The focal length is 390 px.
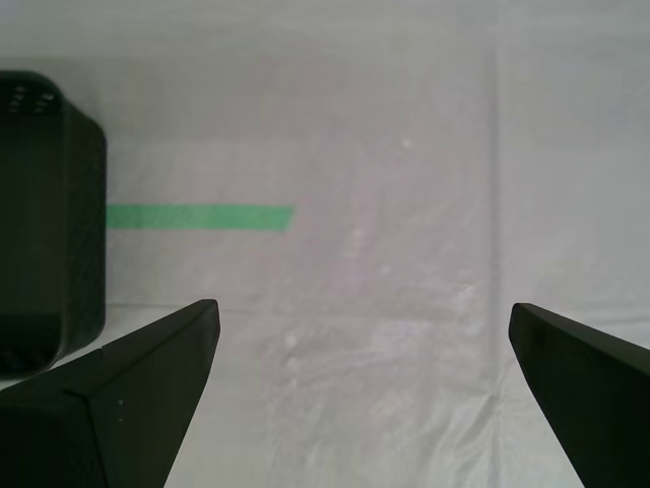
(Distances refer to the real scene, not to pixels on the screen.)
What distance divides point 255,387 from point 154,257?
4.97 inches

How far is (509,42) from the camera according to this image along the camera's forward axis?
32.3 cm

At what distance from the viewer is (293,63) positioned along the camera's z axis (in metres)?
0.313

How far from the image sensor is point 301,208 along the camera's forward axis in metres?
0.309

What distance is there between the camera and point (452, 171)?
12.48 inches

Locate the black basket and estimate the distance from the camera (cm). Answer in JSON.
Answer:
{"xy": [46, 218], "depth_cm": 29.6}

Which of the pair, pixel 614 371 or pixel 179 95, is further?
pixel 179 95

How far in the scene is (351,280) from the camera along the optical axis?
1.012 ft

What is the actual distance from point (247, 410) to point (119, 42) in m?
0.304

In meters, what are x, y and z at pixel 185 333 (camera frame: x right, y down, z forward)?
(-0.032, 0.019, 0.085)

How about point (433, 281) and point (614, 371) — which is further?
point (433, 281)

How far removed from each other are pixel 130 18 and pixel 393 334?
324 mm

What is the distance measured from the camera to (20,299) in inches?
11.50

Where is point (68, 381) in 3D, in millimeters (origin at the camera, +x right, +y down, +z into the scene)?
(-41, 21, 61)

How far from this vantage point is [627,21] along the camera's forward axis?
329mm

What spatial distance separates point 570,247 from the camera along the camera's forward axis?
0.322 m

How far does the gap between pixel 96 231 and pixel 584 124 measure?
1.301ft
